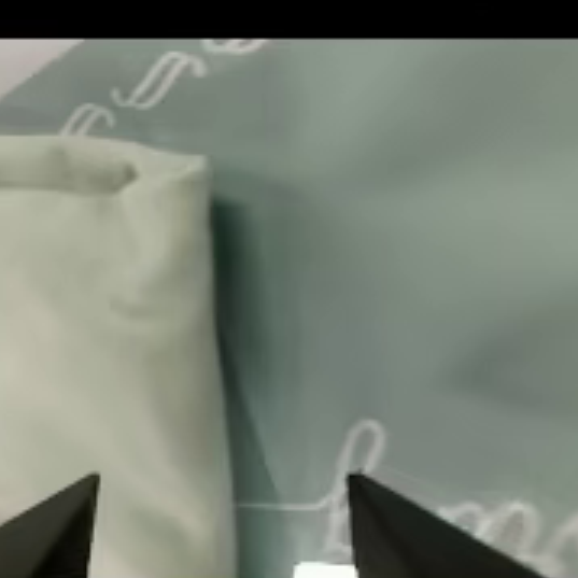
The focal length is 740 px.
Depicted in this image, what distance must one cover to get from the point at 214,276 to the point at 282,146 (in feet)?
0.139

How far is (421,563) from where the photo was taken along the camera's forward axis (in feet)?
0.478

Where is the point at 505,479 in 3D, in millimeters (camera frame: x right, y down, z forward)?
(48, 42, 166)

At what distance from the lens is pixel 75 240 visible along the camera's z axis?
0.210m

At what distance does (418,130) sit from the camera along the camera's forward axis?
15.7cm

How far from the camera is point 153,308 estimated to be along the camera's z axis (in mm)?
199

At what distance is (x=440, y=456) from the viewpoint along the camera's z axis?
0.174 meters

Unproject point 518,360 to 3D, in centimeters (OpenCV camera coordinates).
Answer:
(4.7, 1.5, 15.7)

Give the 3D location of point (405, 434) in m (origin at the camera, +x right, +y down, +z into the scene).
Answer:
(0.028, 0.035, 0.179)

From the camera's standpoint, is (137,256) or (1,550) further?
(137,256)

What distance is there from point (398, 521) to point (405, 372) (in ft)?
0.111

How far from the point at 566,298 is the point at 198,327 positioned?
92 millimetres

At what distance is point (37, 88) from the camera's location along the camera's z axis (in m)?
0.221

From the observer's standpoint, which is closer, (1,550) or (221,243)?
(1,550)

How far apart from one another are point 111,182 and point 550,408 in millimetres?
125

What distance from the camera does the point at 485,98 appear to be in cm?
14.8

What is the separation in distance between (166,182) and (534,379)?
3.94 inches

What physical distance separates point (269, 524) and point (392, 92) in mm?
127

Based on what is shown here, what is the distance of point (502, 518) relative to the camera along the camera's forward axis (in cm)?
16.9

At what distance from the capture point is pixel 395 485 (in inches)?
7.30
